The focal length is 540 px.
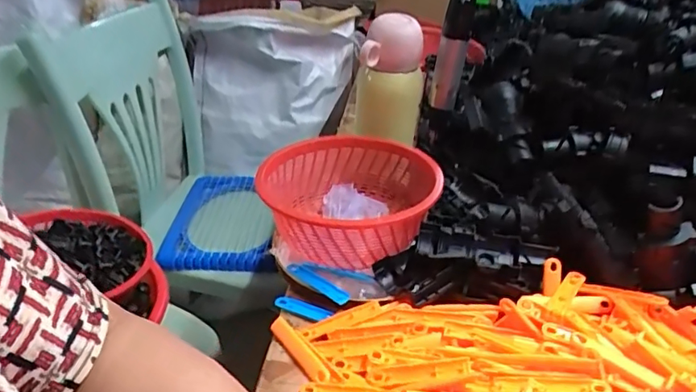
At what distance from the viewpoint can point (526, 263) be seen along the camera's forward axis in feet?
1.552

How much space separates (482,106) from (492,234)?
190 mm

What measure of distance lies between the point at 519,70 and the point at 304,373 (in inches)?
16.08

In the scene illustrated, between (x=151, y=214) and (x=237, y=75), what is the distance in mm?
357

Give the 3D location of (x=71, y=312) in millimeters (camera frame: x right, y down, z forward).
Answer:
(-141, 59, 273)

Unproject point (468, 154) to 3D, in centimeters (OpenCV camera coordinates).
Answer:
(13.1, -4.5, 58.3)

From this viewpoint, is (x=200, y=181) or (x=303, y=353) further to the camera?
(x=200, y=181)

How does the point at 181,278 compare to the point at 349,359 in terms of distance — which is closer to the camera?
the point at 349,359

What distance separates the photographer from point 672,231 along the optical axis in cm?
43.0

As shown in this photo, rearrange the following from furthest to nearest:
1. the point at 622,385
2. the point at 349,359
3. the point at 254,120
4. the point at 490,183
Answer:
the point at 254,120, the point at 490,183, the point at 349,359, the point at 622,385

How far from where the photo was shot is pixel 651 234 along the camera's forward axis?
43.0 centimetres

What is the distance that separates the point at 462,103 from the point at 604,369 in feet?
1.180

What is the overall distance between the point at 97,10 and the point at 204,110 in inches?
12.54

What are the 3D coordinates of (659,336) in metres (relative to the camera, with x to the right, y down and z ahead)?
(0.236, 0.107, 0.407)

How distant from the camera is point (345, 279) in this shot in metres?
0.506

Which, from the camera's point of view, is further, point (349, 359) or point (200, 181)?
point (200, 181)

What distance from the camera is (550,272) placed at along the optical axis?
18.22 inches

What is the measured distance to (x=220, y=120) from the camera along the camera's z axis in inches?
47.57

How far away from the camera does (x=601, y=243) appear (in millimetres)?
468

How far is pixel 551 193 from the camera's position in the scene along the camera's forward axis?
0.513 m

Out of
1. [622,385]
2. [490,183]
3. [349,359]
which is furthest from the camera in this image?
[490,183]

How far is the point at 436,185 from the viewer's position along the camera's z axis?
1.711 feet

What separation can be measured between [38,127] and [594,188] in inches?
31.06
